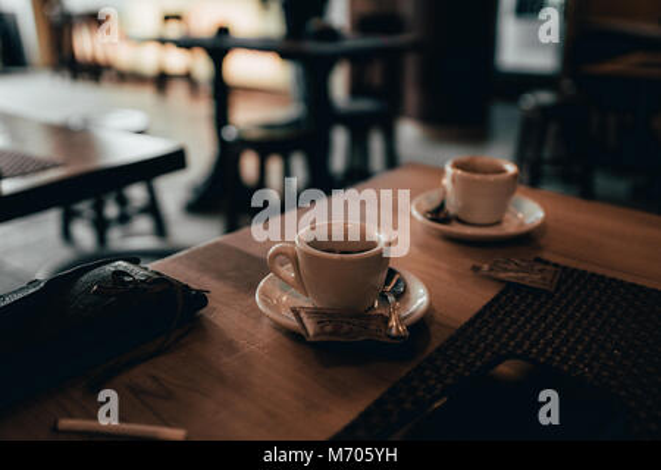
Width-wise, the white cup located at [334, 265] comes in at 2.3 inches.
The z-distance from the camera to the white saucer located at [288, 298] is 25.3 inches.
The actual length of the sugar packet located at [341, 325] is close to 2.8 inches.
Seen from the camera, the white cup located at [334, 265] lies at a depth of 23.5 inches.
Lengthwise, the white saucer located at [288, 298] comes in at around 4.8 inches.
